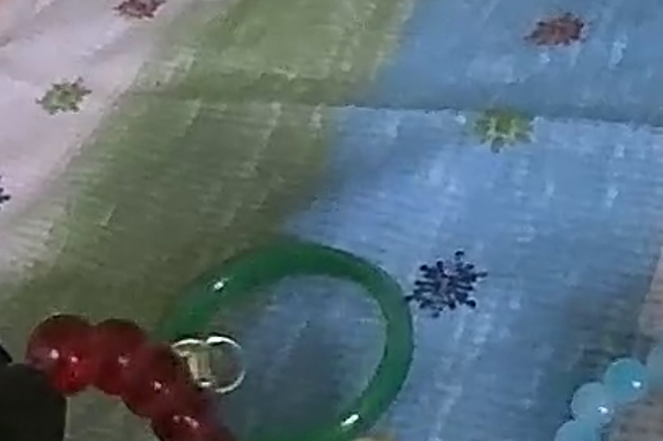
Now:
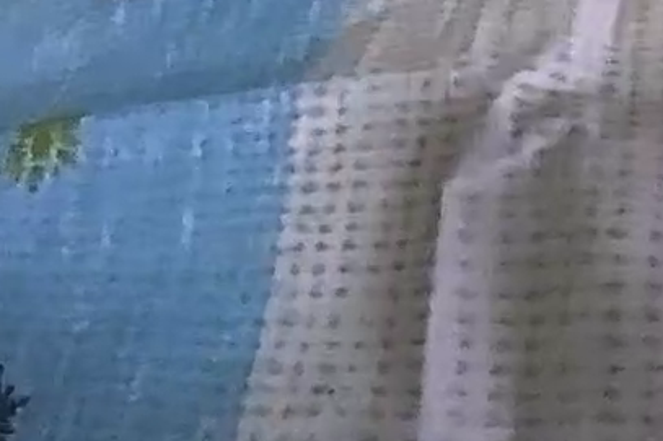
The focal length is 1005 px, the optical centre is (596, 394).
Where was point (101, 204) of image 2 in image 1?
[544, 171]
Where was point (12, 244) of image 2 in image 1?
[474, 181]
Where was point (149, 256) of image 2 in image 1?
[581, 207]
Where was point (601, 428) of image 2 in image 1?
out of view
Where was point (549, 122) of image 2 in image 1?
out of view
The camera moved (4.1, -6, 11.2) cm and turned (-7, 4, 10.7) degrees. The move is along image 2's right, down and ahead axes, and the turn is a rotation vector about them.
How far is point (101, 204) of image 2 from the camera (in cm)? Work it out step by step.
Match in image 1: (544, 171)
Lens distortion: too large to triangulate
Depth by eye ≈ 16.9 cm
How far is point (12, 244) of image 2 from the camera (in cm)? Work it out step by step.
Match in image 1: (474, 181)
Lens distortion: too large to triangulate
Depth by eye ≈ 16.9 cm
